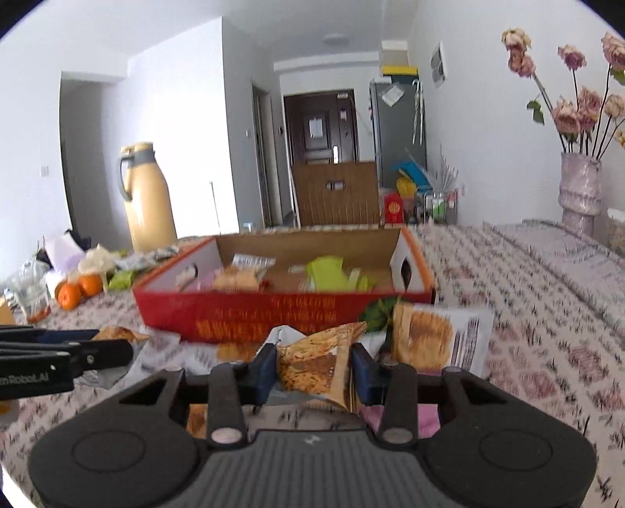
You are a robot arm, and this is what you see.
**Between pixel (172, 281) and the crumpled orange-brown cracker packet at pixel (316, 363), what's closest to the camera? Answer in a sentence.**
It looks like the crumpled orange-brown cracker packet at pixel (316, 363) is nearer.

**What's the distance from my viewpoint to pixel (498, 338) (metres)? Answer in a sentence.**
That's 0.27 metres.

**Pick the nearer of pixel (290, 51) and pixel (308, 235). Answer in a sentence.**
That's pixel (308, 235).

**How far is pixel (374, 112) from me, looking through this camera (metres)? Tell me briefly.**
About 2.67 metres from the camera.

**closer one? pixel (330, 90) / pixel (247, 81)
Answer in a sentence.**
Pixel (247, 81) is closer.

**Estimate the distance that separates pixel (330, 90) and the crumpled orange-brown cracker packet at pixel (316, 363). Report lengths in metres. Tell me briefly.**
Estimated: 5.02 metres.

